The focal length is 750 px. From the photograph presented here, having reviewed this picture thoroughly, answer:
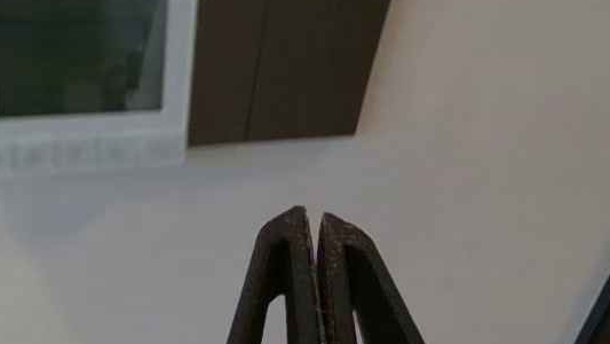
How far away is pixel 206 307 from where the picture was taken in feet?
1.233

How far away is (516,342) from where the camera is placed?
0.510m

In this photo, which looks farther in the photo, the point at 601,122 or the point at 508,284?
the point at 508,284

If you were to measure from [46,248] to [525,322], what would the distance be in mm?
325

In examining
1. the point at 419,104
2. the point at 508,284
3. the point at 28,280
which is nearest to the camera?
the point at 28,280

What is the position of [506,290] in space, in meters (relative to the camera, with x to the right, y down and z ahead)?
(0.127, 0.076, 0.473)

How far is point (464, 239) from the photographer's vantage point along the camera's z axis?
0.429m

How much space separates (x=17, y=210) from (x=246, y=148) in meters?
0.103

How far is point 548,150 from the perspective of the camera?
41.8cm

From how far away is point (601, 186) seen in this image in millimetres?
454

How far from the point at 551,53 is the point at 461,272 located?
0.449 ft

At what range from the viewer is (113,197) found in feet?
1.060

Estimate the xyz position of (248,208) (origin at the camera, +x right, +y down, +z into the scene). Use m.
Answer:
(-0.028, 0.018, 0.355)

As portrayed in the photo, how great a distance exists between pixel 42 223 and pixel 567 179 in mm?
291

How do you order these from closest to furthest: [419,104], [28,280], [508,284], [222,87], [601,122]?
[222,87] < [28,280] < [419,104] < [601,122] < [508,284]

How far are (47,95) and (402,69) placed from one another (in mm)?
163

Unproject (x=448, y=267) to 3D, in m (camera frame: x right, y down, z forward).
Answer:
(0.083, 0.057, 0.437)

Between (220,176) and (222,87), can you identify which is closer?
(222,87)

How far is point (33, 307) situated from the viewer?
0.334m

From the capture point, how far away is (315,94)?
315mm

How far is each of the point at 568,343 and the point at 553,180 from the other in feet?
0.529

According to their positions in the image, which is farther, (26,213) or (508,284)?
(508,284)

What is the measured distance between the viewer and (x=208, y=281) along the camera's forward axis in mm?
367
